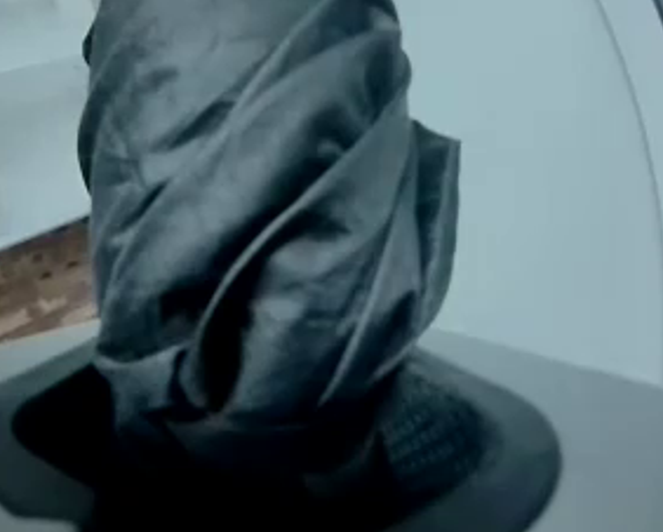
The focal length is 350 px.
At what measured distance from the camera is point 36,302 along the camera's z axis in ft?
2.333

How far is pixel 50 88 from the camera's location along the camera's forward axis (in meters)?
0.558

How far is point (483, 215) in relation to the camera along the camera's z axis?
852mm

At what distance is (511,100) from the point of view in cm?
67.0

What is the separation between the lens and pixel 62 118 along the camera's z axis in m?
0.651

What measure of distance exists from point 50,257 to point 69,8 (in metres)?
0.630

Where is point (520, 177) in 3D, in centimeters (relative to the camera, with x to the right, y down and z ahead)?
(41.9, -16.9, 75.1)

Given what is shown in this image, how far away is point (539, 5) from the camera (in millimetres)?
534

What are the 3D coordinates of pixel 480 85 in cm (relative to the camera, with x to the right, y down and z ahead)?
(33.4, -35.6, 68.7)

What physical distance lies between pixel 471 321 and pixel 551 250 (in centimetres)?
31.5

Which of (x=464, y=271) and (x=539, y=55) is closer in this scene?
(x=539, y=55)

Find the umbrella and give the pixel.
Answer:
(248,182)

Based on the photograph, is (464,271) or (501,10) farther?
(464,271)

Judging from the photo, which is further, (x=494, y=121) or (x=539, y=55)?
(x=494, y=121)

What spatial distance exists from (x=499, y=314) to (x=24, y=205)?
120.0cm

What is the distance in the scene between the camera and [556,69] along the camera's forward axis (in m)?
0.589

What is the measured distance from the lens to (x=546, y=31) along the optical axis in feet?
1.827

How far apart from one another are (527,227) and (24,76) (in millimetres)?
1128
